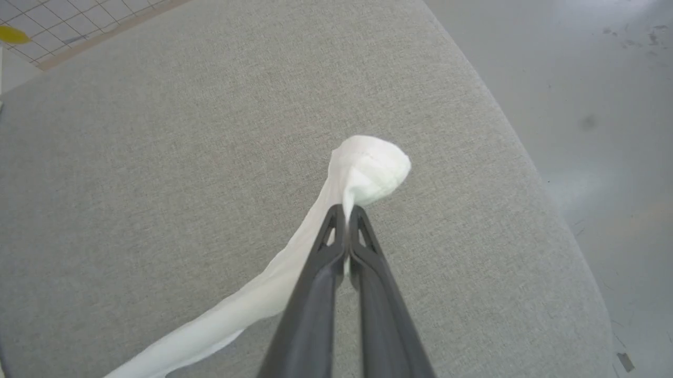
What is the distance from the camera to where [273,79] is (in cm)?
23.8

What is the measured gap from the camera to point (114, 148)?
0.734 ft

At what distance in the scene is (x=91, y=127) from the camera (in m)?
0.234

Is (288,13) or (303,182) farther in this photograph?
(288,13)

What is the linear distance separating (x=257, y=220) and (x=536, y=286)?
0.673 feet

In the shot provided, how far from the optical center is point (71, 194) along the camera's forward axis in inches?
8.37

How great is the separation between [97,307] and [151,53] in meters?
0.240

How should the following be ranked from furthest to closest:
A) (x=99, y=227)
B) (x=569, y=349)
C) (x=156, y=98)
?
(x=156, y=98)
(x=99, y=227)
(x=569, y=349)

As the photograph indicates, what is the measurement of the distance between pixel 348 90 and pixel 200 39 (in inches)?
6.54

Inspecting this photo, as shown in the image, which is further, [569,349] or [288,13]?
[288,13]

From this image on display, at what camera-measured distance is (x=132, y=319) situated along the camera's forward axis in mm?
180

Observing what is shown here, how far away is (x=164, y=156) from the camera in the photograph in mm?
218

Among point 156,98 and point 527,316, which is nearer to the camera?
point 527,316

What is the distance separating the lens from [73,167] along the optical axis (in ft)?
0.725

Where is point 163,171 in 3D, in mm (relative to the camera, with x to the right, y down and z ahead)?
(-144, -13, 213)

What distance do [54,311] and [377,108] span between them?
303 millimetres

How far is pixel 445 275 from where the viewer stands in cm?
18.5

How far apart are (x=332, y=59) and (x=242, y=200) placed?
15.5 cm

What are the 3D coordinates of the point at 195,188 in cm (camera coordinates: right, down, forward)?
(-11.3, 0.0, 20.7)

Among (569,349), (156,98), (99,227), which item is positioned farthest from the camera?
(156,98)

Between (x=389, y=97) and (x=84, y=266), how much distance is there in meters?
0.283

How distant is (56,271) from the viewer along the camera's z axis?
0.193 m

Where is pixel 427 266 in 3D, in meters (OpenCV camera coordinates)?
(0.066, 0.057, 0.187)
